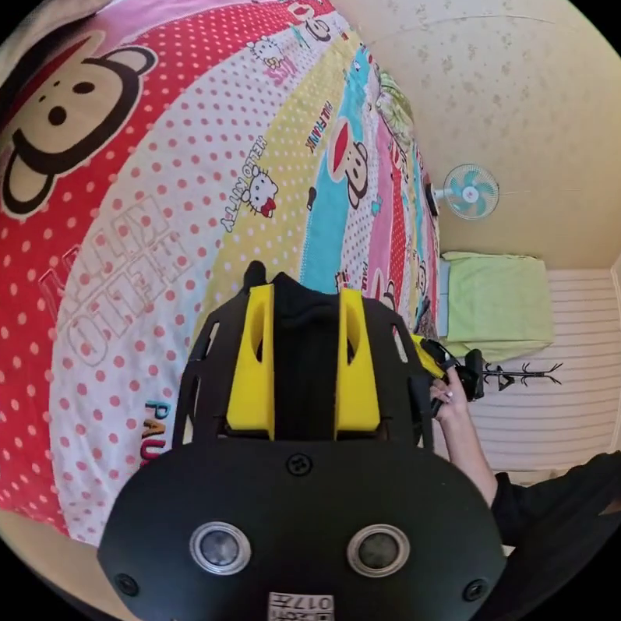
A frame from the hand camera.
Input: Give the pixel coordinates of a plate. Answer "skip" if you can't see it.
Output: skip
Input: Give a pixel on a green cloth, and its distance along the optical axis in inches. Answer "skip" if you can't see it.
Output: column 496, row 293, 61.0 inches
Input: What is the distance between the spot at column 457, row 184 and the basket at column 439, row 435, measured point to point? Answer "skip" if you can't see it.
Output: skip
